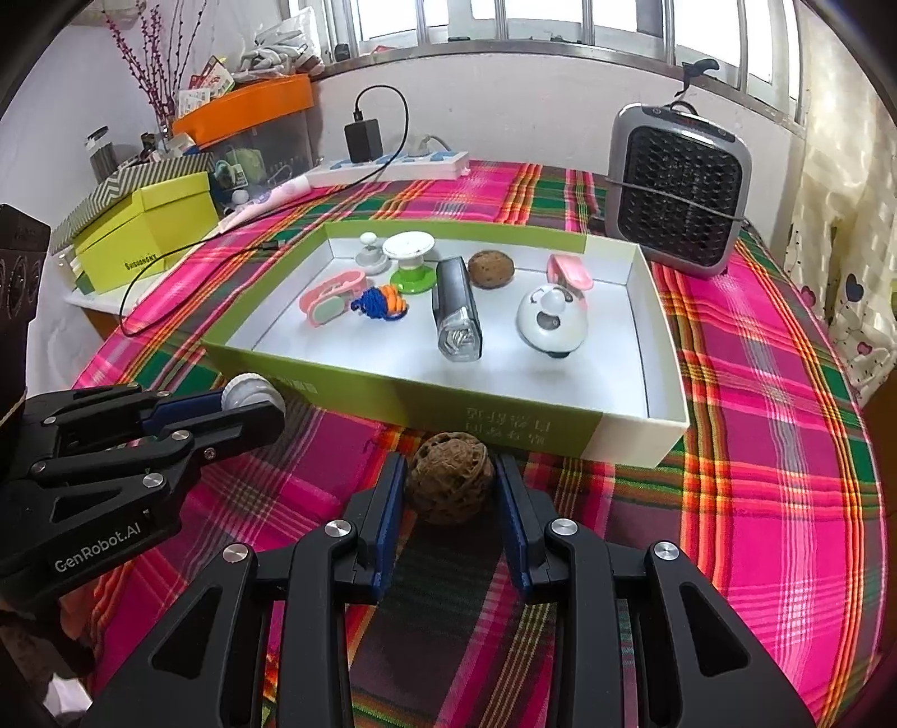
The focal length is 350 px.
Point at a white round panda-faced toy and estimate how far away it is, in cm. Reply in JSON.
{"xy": [553, 322], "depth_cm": 17.2}
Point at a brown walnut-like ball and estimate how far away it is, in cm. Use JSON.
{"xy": [449, 479], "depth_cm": 10.2}
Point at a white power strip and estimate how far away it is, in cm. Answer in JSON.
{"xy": [440, 165], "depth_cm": 38.6}
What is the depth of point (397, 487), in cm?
9.8
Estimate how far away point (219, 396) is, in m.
0.13
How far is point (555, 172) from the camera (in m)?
0.42
